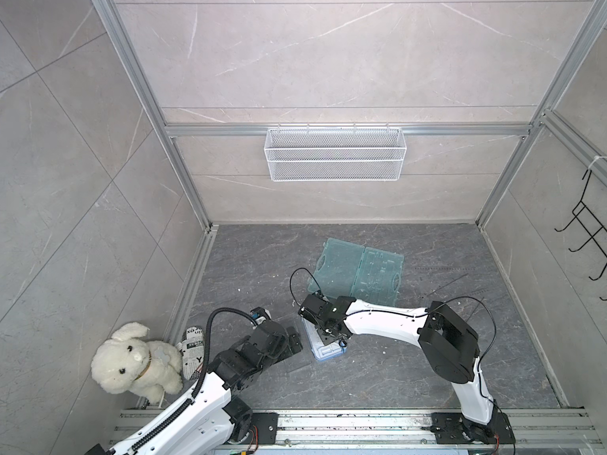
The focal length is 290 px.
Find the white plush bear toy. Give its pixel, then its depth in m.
(156, 370), 0.762 m
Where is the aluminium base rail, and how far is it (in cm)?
(296, 429), 76.5 cm
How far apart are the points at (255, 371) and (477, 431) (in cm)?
50.8
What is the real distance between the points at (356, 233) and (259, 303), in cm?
48.1
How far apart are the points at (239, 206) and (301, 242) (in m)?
0.30
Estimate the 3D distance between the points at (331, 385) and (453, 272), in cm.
59.8
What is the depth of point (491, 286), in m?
1.04
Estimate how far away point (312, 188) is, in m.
1.14
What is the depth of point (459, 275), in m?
1.07
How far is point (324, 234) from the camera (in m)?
1.20
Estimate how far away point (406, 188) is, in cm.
114.4
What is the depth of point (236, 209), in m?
1.22
